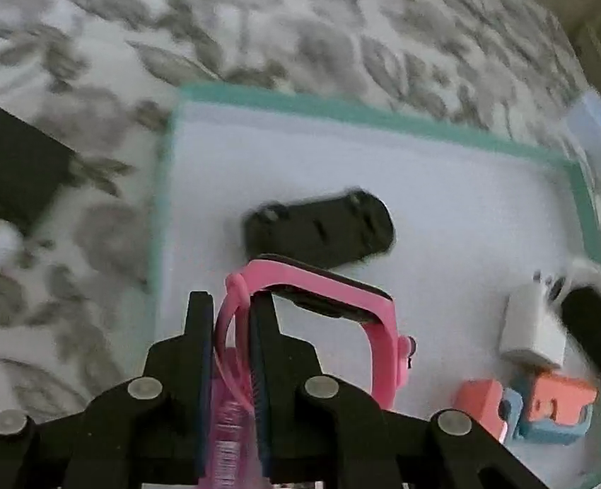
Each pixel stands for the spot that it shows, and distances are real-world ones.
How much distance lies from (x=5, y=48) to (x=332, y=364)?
261 mm

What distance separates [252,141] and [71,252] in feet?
0.36

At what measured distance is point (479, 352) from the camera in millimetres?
231

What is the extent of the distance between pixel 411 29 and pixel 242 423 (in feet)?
1.00

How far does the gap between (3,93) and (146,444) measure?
0.732 feet

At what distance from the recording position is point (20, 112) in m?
0.19

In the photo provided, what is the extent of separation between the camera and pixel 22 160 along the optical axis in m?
0.16

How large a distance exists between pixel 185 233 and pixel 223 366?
97 millimetres

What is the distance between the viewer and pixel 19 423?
2.41 inches

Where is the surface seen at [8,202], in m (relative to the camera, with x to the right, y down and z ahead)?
(-0.121, -0.015, 0.152)

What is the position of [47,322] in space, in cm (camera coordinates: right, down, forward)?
(-11.1, 3.8, 16.9)

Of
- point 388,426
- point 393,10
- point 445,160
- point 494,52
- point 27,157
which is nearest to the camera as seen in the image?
point 388,426

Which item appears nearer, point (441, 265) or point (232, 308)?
point (232, 308)

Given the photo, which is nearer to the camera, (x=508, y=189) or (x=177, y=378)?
(x=177, y=378)

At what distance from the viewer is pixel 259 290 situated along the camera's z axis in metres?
0.12

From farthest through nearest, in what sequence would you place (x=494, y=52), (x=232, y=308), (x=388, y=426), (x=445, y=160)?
(x=494, y=52) > (x=445, y=160) > (x=232, y=308) > (x=388, y=426)

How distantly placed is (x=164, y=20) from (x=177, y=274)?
0.537 ft

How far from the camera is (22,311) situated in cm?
16.7

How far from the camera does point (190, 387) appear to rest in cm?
8.2

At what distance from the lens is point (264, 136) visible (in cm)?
23.0

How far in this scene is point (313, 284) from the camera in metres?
0.12

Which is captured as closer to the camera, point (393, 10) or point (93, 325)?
point (93, 325)

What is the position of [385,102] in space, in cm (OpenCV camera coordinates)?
(5.9, -9.2, 27.4)
